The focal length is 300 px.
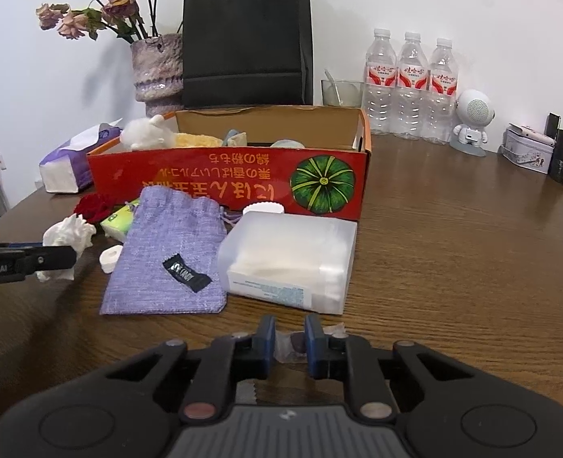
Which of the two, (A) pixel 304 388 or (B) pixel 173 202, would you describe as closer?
(A) pixel 304 388

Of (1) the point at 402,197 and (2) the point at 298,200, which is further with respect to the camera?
(1) the point at 402,197

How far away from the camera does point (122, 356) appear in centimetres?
16.2

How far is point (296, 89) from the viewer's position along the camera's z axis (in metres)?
0.514

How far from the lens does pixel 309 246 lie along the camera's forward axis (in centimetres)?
18.9

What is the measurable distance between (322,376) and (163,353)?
0.166 ft

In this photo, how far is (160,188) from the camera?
283 mm

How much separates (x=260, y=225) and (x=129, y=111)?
78.0 cm

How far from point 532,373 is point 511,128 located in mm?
592

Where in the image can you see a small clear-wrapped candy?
(294, 344)

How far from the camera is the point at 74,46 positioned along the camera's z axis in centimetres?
67.1

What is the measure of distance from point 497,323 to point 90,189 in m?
0.540

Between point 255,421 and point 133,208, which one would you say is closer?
point 255,421

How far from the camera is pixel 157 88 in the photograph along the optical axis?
1.875 ft

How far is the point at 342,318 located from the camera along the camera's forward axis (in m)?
0.187

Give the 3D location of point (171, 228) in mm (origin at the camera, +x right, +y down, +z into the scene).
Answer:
(-97, -1, 253)

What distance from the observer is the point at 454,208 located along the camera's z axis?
0.312 m

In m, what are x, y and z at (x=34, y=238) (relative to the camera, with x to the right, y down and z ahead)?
(-0.328, 0.005, 0.299)
